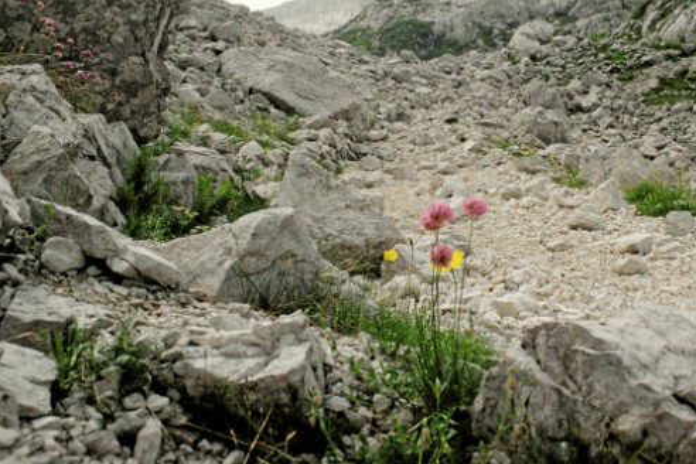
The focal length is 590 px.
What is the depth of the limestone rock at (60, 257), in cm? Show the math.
Edge pixels: (40, 257), (85, 257)
Physical span ≈ 29.0 cm
Span in the image = 85 - 40 = 45 px
Distance = focal length · physical span / span in the image = 590 · 29.0 / 45 = 380.2 cm
